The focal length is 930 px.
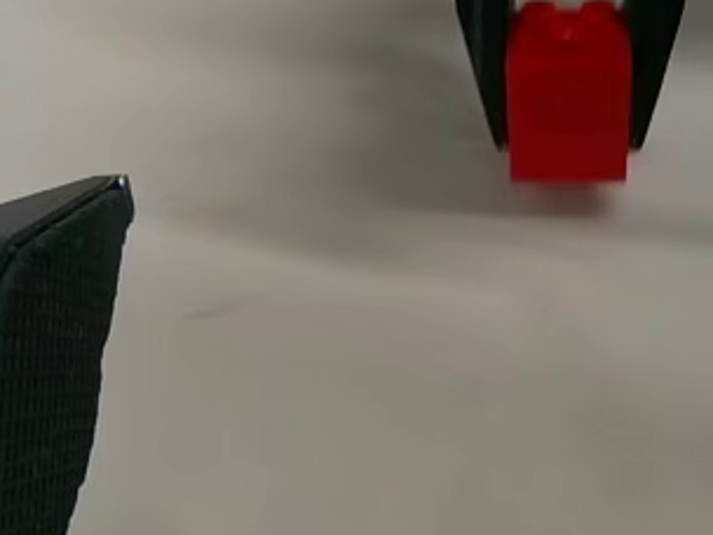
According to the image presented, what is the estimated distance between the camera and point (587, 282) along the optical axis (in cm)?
22.9

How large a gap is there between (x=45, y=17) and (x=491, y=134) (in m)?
0.205

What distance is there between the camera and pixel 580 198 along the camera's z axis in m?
0.254

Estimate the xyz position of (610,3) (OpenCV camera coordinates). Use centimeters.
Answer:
(6.6, -6.9, 23.4)

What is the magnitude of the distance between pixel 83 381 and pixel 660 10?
19.7cm

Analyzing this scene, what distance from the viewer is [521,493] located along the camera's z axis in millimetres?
184

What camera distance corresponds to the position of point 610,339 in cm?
21.3

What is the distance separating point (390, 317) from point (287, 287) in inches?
1.10

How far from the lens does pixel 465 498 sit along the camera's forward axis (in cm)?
18.5

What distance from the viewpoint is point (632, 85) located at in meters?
0.238

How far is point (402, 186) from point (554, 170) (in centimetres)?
4.5

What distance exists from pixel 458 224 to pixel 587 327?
0.160 ft

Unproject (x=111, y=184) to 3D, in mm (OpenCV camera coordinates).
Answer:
(-26, -9, 99)

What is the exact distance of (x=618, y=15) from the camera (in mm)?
232

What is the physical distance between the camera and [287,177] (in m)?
0.269

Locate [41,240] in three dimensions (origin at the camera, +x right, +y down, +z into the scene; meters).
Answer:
(-0.026, -0.002, 0.078)

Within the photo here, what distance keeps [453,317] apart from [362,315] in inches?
0.86

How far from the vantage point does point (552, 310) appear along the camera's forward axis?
22.2cm
